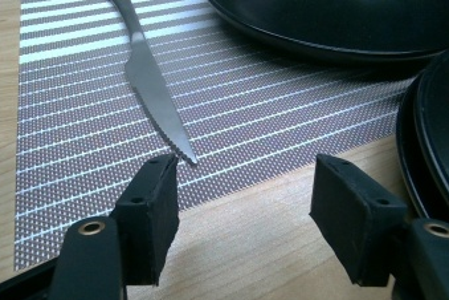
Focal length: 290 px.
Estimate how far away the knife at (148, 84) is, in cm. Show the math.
Real size ≈ 2.1 cm
Edges: (133, 91), (163, 78)
Apparent size = √((163 − 133)² + (91 − 78)²) = 33 px
Distance from the camera = focal length × real size / apparent size = 290 × 2.1 / 33 = 18.5 cm
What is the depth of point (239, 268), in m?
0.113
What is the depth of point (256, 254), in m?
0.117
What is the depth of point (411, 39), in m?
0.210
